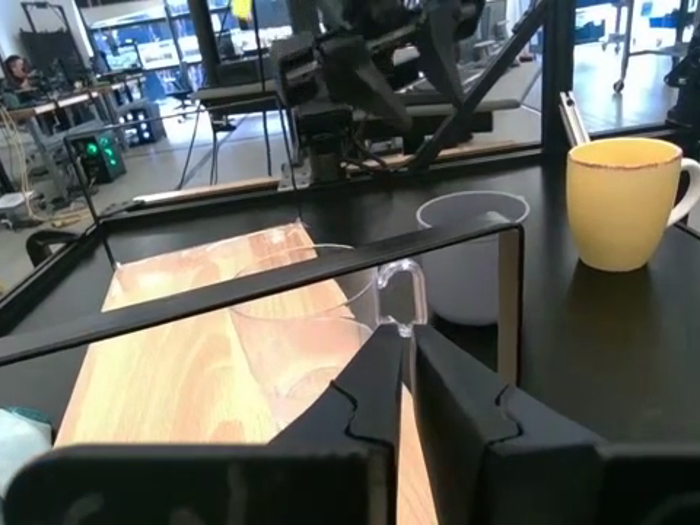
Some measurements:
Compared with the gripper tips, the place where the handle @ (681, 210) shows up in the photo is higher.
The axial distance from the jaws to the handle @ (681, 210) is 13 inches.
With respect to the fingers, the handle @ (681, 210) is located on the right.
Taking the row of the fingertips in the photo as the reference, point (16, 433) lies below it.
